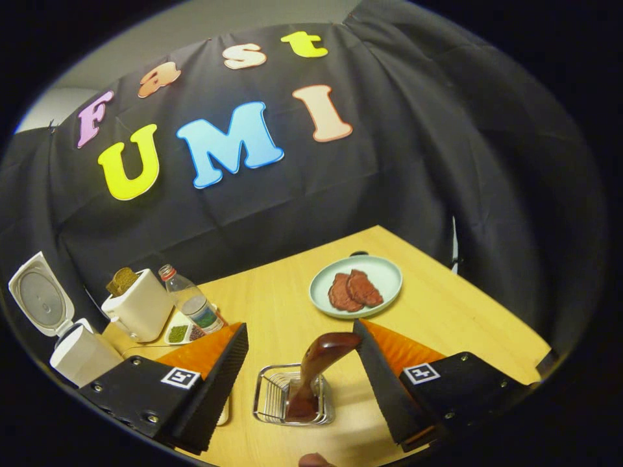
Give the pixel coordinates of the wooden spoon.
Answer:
[314,376]

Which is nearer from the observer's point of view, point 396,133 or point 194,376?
point 194,376

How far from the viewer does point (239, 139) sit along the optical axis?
670 mm

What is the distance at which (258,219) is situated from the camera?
76.3 centimetres

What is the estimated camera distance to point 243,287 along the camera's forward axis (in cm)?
59.5

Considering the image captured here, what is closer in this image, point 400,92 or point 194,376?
point 194,376

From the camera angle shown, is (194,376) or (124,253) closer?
(194,376)

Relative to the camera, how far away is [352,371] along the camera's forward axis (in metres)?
0.257

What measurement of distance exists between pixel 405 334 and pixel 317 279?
0.863 feet

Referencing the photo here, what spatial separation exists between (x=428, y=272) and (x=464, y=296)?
119 mm

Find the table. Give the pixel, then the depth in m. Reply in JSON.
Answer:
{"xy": [464, 324], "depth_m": 0.254}

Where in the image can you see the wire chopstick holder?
(270, 401)

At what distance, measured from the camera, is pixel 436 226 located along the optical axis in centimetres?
72.9

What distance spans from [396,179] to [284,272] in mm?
570

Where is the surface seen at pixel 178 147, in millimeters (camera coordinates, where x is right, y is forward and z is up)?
(-505, 627, 381)

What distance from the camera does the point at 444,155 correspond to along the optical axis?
0.568 m

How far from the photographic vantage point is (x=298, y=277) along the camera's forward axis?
0.568 m

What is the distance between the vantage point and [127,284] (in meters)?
0.407

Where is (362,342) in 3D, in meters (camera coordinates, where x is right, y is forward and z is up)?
(0.035, 0.119, -0.081)

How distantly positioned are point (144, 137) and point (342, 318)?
99.4cm
